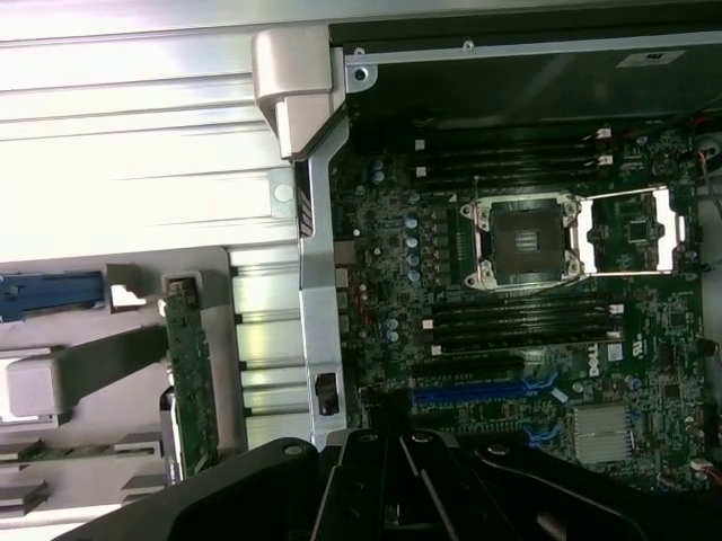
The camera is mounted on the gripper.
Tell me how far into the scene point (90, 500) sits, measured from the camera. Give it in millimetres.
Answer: 368
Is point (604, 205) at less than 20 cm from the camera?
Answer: nope
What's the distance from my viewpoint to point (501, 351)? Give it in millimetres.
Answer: 354
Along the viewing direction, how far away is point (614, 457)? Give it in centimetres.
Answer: 35.4
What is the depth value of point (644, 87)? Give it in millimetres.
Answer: 286
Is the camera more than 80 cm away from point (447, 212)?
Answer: nope
